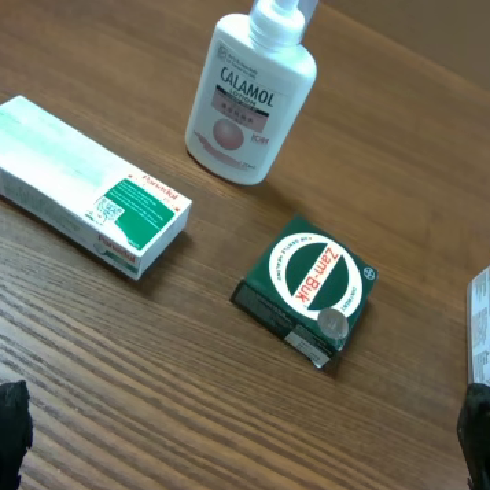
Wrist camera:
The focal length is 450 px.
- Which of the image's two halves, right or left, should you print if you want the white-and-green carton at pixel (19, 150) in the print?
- left
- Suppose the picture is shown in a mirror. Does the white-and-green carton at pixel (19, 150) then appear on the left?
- no
